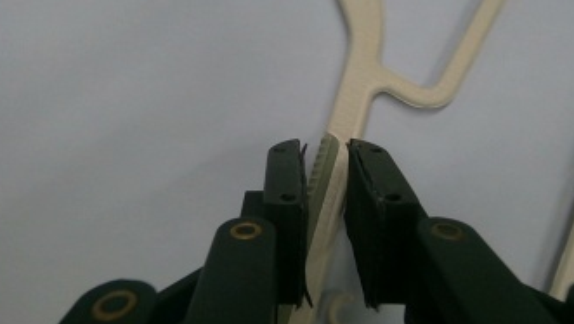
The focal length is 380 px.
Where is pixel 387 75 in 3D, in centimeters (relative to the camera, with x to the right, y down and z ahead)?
(3.2, -2.8, 12.0)

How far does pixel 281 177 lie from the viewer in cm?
8.1

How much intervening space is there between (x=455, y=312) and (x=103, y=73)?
0.389 feet

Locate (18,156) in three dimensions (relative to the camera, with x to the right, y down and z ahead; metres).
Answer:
(-0.081, -0.002, 0.113)

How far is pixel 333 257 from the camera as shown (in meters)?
0.091

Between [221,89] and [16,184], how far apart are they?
2.63 inches

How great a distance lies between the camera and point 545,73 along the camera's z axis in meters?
0.124

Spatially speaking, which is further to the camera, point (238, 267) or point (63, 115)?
point (63, 115)

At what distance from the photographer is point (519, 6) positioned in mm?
131

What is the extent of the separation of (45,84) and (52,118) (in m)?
0.013

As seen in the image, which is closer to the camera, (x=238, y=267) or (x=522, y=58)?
(x=238, y=267)

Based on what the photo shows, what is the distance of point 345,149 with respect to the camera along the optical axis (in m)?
0.096

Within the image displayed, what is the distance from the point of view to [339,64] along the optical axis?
0.403 ft

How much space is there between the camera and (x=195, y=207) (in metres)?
0.109

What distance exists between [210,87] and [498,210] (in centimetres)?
9.5

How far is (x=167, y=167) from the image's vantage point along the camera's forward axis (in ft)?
0.370

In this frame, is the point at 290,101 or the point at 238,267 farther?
the point at 290,101

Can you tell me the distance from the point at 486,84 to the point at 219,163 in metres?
0.090

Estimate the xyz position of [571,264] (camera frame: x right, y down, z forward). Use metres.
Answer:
(0.068, 0.024, 0.090)

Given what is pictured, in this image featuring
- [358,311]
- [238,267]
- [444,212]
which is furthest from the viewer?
[444,212]

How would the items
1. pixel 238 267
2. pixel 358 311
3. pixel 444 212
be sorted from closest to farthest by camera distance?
pixel 238 267, pixel 358 311, pixel 444 212

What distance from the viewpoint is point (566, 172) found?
11.4 cm

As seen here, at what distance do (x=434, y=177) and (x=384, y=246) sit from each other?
1.89 inches
